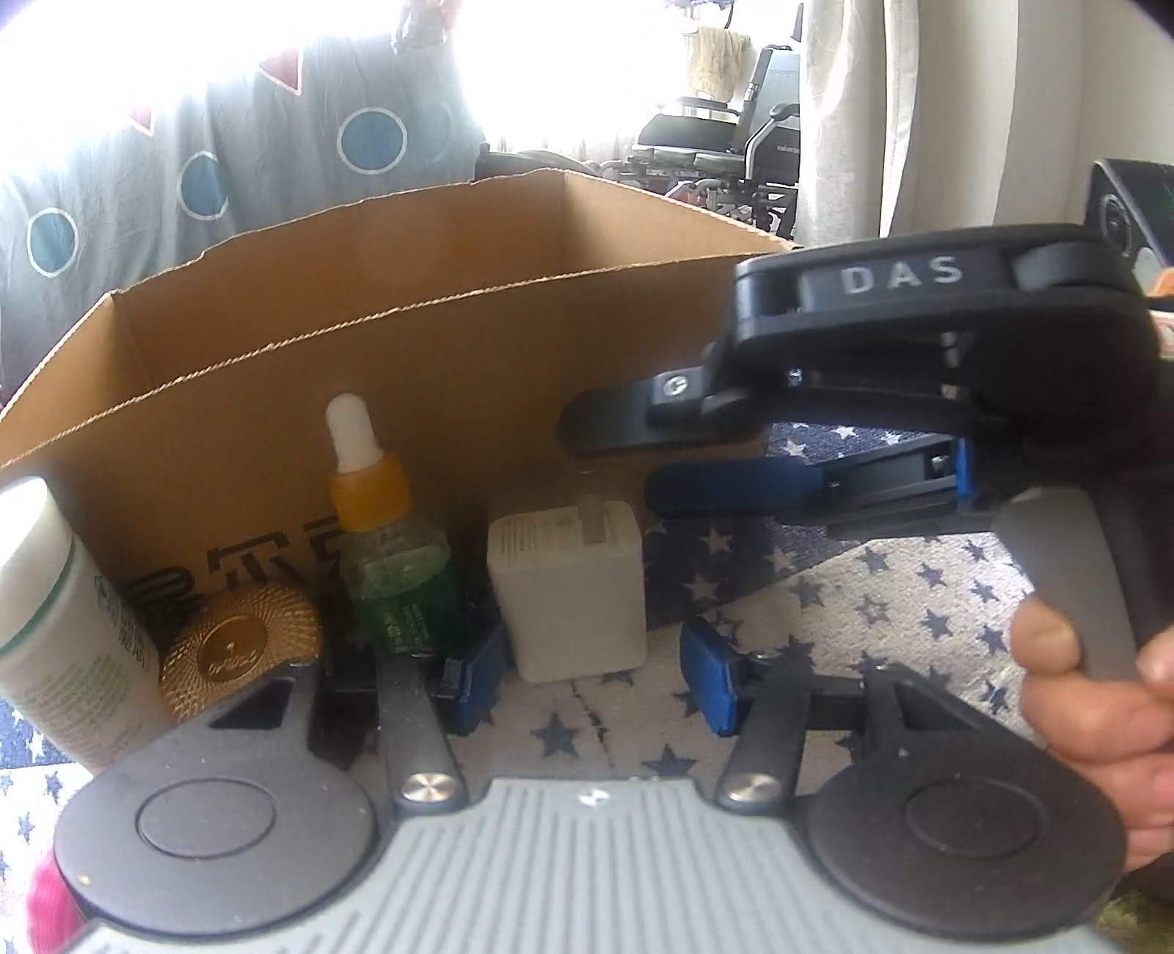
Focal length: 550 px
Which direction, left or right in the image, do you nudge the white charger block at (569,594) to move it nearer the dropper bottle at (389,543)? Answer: Left
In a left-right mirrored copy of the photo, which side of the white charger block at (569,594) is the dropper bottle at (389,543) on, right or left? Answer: Right
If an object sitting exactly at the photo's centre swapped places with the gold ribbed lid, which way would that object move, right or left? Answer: Left
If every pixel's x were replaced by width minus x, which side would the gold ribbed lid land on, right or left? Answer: Right
